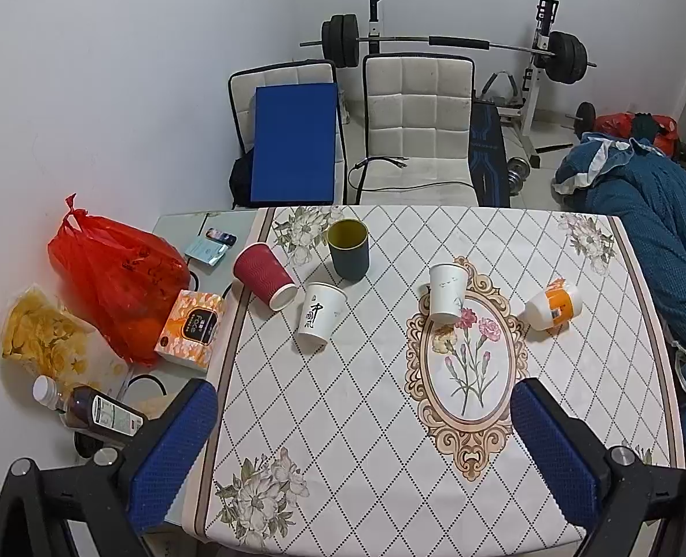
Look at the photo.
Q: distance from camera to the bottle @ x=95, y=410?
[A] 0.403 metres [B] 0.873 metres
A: A
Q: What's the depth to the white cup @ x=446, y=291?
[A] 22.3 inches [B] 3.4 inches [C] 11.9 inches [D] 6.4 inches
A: A
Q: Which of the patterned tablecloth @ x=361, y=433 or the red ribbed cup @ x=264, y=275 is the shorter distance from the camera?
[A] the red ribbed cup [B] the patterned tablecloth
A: B
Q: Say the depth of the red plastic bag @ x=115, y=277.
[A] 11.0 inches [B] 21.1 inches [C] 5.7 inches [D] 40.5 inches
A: B
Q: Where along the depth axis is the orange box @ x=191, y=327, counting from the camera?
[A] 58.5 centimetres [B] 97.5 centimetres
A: A
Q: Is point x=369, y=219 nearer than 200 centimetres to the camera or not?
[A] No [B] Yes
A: B
